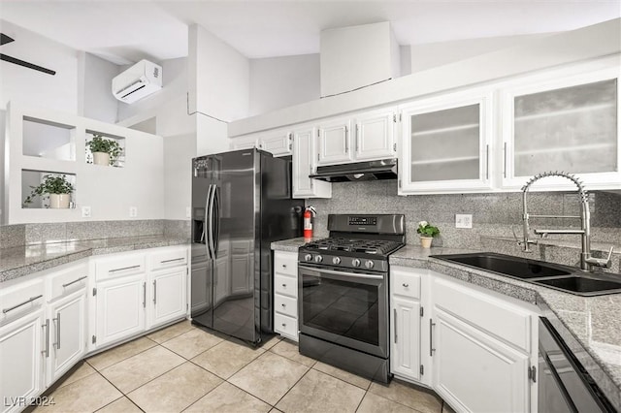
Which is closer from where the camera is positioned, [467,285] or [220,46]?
[467,285]

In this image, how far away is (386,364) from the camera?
1872 mm

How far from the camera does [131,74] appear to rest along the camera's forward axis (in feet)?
12.0

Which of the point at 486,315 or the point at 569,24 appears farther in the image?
the point at 569,24

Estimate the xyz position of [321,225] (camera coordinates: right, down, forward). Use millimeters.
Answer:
(126, 213, 2969)

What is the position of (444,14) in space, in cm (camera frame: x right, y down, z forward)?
(109, -156, 214)

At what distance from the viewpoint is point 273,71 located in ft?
11.4

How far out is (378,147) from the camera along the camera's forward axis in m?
2.28

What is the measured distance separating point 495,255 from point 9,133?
3.96 metres

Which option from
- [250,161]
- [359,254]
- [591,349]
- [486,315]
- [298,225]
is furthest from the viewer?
[298,225]

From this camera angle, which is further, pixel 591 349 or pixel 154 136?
pixel 154 136

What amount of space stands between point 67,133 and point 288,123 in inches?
118

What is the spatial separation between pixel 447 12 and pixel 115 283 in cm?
360

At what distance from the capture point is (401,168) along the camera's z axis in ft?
7.18

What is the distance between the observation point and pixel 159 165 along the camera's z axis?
11.0 ft

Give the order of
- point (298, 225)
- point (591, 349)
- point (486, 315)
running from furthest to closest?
point (298, 225), point (486, 315), point (591, 349)

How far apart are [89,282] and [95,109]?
3302 mm

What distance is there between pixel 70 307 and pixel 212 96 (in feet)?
8.03

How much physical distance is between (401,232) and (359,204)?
0.52 metres

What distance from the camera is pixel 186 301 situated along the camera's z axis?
290 cm

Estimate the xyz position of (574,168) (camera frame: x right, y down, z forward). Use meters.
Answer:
(1.59, -0.23, 1.58)

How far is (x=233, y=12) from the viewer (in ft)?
8.65

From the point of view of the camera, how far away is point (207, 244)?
8.61 feet
